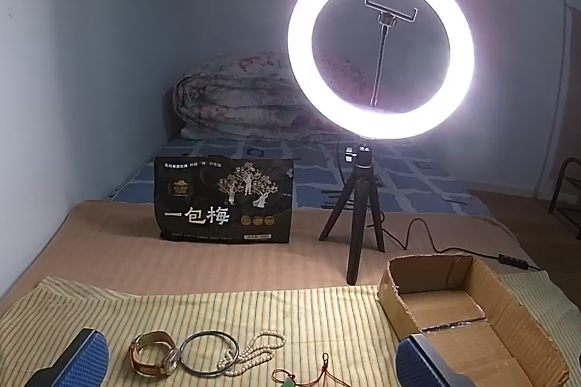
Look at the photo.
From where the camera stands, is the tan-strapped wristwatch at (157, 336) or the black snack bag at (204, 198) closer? The tan-strapped wristwatch
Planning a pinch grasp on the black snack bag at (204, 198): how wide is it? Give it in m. Roughly 0.148 m
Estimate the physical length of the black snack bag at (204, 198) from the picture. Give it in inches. Roughly 9.2 in
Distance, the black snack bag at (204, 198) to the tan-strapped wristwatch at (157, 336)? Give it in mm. Roughly 266 mm
